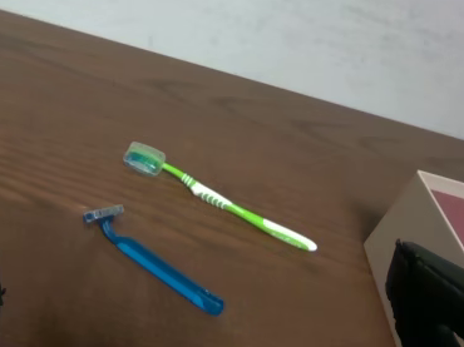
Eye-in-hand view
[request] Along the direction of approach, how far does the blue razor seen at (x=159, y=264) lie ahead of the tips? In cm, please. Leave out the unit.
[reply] 14.4
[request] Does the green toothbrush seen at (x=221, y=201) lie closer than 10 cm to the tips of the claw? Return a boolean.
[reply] False
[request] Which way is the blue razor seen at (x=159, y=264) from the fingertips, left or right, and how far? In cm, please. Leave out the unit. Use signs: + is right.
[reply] -1.8
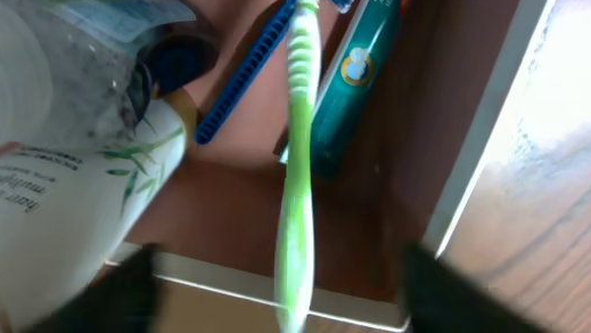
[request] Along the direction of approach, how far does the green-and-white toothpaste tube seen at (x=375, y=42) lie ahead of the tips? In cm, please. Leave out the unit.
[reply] 9.6
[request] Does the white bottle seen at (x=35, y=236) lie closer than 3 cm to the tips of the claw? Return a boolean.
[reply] False
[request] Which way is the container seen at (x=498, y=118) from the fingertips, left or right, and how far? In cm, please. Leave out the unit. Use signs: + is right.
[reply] +6.4
